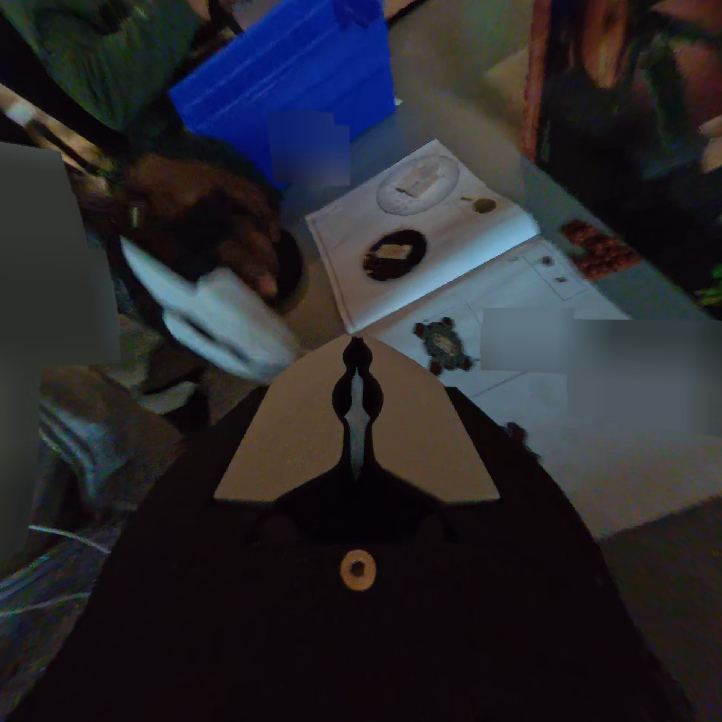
If you measured from the camera, how much farther would the spot at pixel (64,468) be than the spot at pixel (442,420)?

Estimated 0.123 m.

what is distance of the spot at pixel (305,433) to the camera

Roughly 0.078 m.

I'd like the distance from the camera to the spot at pixel (633,502).

0.159 m from the camera.

From this vantage point, how far off is the spot at pixel (474,240)?

The camera is 0.256 m from the spot at pixel (474,240).

